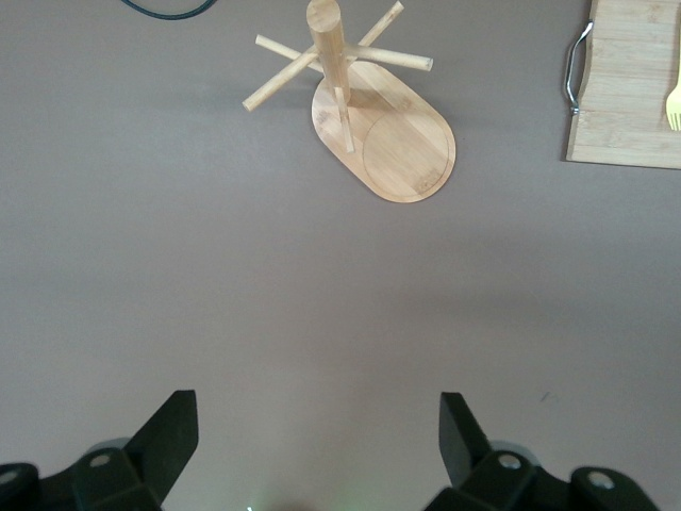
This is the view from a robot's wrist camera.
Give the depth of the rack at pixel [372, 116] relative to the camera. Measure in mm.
562 mm.
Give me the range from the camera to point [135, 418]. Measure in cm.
66.8 cm.
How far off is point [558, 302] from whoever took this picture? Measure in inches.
24.1 in.
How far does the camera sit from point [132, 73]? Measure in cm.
57.1 cm.
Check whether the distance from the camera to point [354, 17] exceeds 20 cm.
Yes.
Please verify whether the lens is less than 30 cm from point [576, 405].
No.
